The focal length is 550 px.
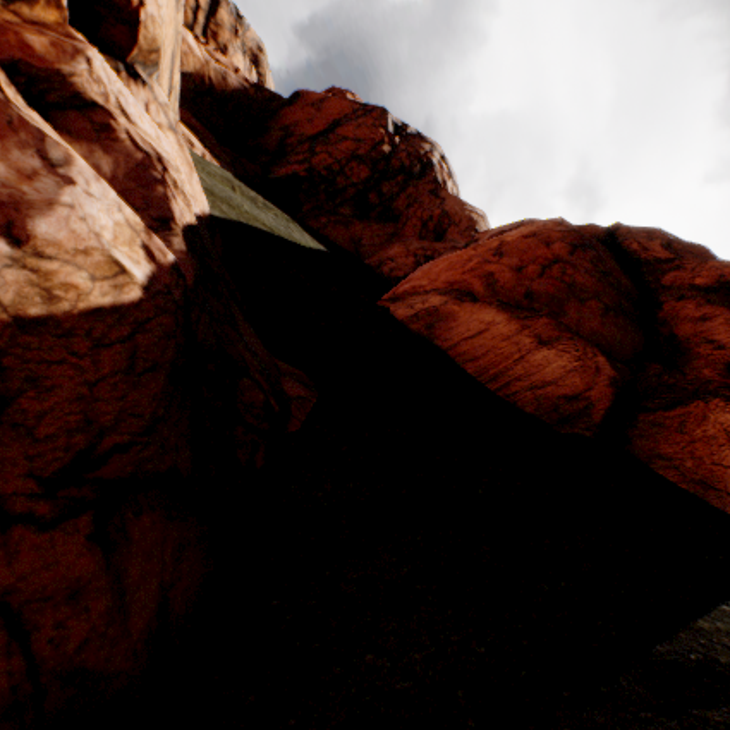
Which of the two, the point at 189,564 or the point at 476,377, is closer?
the point at 189,564

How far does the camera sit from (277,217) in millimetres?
23359

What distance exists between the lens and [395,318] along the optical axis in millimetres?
16405

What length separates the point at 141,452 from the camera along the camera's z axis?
652cm

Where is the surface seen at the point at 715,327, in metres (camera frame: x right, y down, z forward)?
(9.52, -0.98, 15.50)

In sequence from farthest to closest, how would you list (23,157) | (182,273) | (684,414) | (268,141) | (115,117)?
(268,141) → (684,414) → (115,117) → (182,273) → (23,157)

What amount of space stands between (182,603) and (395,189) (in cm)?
3075

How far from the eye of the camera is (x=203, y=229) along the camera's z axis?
1127 cm

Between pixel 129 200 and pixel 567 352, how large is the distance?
11.4 m

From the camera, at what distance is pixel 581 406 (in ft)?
48.2

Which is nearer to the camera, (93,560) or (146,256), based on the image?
(93,560)

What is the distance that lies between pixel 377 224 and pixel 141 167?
2471 cm

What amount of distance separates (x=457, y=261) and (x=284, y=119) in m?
22.2

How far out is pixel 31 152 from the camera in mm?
6479

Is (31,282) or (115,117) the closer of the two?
(31,282)

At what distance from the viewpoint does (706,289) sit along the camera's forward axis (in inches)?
634

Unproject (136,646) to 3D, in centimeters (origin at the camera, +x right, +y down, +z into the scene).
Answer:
(-241, 297, 551)

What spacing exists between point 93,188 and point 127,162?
196 centimetres

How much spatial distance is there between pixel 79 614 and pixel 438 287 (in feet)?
48.4

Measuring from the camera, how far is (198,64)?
29766 millimetres

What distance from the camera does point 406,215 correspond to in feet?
110

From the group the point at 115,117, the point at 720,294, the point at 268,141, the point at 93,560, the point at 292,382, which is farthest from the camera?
the point at 268,141

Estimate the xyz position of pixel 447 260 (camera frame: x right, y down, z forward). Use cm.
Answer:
(274, -347, 1888)
